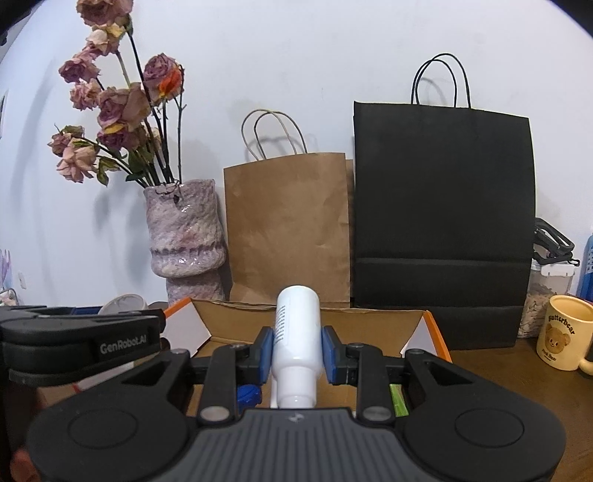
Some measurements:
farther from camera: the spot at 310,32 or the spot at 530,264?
spot at 310,32
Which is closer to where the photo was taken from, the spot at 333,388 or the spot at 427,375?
spot at 427,375
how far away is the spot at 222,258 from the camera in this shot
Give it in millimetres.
453
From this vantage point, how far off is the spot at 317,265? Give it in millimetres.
398
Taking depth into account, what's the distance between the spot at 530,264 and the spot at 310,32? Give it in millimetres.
514
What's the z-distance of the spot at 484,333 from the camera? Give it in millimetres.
316
